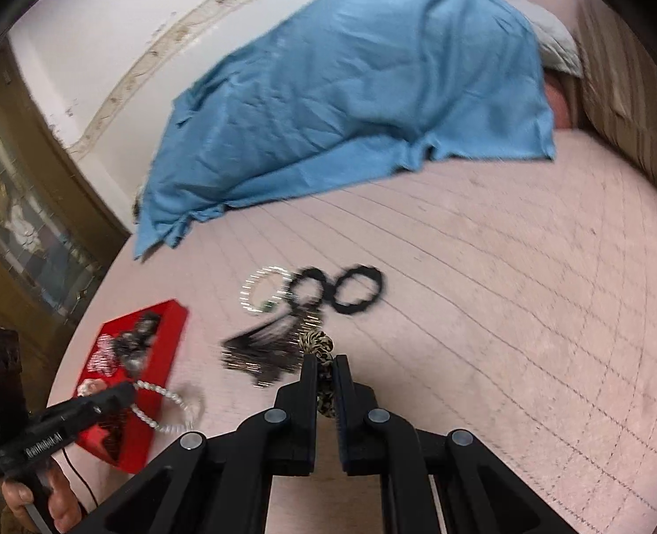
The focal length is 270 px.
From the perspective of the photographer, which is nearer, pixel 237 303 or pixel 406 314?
pixel 406 314

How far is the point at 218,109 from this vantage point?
1.707 ft

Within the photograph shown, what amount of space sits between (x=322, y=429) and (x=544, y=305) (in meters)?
0.202

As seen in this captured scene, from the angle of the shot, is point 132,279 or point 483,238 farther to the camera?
point 132,279

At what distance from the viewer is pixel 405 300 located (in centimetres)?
22.9

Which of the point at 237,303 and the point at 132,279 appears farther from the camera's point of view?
the point at 132,279

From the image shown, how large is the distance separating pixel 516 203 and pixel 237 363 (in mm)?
340

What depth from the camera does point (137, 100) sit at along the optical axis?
26.89 inches

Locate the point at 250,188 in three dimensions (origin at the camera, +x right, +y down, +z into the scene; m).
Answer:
(-0.157, -0.160, 0.517)

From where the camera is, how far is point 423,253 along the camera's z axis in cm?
25.9

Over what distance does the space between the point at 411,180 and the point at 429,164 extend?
0.054 m

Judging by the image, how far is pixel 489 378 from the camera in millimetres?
153

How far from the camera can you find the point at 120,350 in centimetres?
26.4

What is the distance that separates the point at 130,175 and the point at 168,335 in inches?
42.97

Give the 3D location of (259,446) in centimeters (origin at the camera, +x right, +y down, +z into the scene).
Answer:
(-1.9, 4.8, 6.0)

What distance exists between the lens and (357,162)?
0.430 m

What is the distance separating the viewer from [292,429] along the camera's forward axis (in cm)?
7.1

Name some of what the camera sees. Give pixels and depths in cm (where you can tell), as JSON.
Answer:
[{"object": "brown glazed cabinet", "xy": [20, 216]}, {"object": "leopard-print scrunchie", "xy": [320, 346], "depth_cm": 13.0}]
